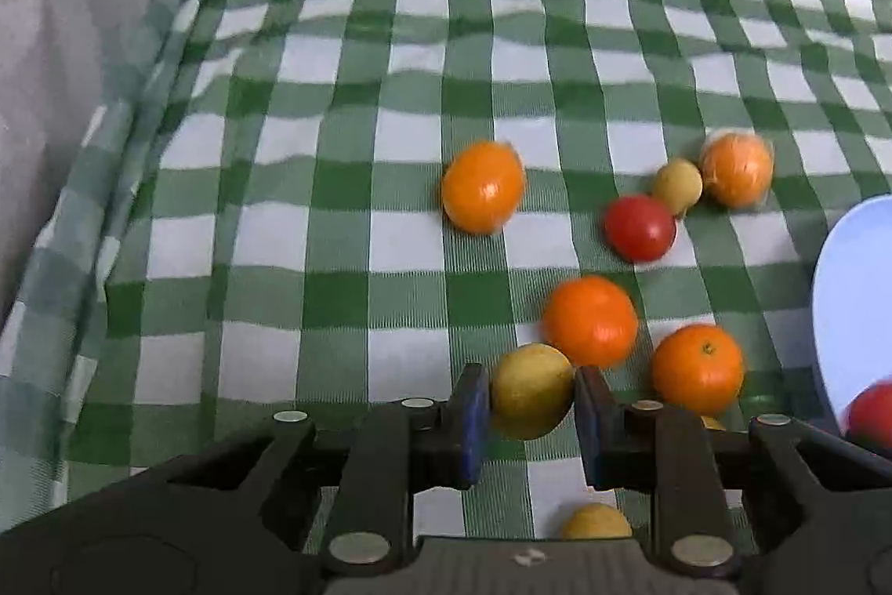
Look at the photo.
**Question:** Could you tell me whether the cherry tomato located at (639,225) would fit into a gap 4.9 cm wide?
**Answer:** Yes.

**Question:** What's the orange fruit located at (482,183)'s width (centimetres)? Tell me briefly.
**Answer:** Somewhere near 4.2 cm.

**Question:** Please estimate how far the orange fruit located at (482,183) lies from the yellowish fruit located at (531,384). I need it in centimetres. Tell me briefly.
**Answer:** Just about 12.5 cm.

